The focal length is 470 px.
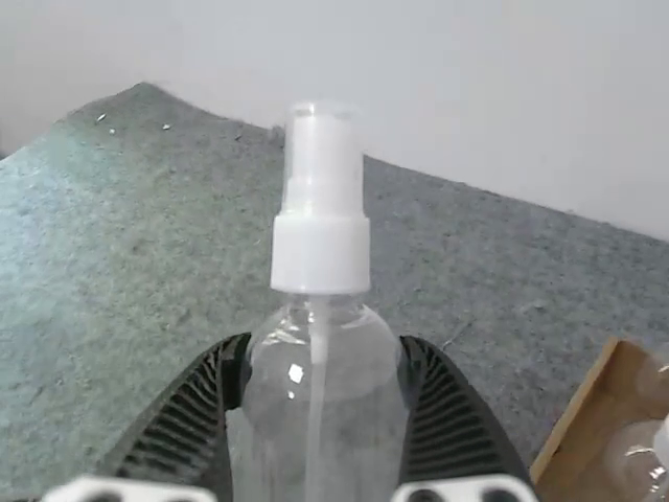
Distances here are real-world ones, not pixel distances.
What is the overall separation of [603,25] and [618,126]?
0.088m

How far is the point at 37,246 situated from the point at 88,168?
12.1 centimetres

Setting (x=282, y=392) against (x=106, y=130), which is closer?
(x=282, y=392)

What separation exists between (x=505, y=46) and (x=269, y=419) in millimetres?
403

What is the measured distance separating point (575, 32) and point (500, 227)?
181 mm

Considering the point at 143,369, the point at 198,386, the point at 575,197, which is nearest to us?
the point at 198,386

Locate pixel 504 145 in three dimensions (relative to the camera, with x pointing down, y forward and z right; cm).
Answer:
(-10.8, 47.9, 16.3)

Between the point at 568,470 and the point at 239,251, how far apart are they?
12.51 inches

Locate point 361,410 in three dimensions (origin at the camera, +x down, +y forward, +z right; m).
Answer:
(0.039, 0.116, 0.004)

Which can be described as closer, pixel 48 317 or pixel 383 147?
pixel 48 317

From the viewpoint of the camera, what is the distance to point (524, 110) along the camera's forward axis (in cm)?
44.4

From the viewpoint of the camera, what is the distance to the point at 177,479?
0.266 feet

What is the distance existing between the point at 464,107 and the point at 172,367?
360mm

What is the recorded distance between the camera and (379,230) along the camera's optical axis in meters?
0.475

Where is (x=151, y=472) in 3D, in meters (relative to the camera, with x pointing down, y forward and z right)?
(0.038, 0.081, -0.033)

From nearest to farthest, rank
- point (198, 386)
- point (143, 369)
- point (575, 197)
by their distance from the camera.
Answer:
point (198, 386)
point (143, 369)
point (575, 197)

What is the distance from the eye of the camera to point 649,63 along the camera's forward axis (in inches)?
14.39

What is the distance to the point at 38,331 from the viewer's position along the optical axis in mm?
390

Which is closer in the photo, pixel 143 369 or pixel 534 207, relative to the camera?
pixel 143 369

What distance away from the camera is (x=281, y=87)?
1.875 feet

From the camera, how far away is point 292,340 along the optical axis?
11.5 centimetres

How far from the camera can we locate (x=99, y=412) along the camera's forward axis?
1.106ft

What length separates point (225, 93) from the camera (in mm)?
627
